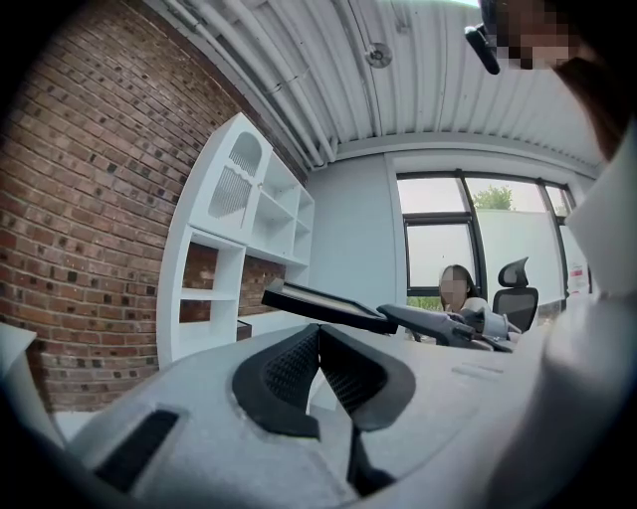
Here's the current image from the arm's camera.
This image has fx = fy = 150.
For this image, is the camera closer to the surface at (364, 188) or not, when compared with the surface at (271, 311)?
Answer:
No
For this image, is the camera closer to the surface at (244, 157) or not, when compared with the surface at (356, 316)?
Answer:
No
For this image, is the camera closer to the surface at (318, 175) or not, when compared with the surface at (190, 297)?
Answer:
No
Can you tell how far the surface at (256, 269) is from the camera? Answer in a sentence.
Answer:
Relative to the camera, the surface at (256, 269) sits at a depth of 113.2 cm.
How far is the surface at (356, 316) from the surface at (190, 297)? Answer in a sentence.
Answer:
The vector from the surface at (356, 316) to the surface at (190, 297) has a length of 57.9 cm.
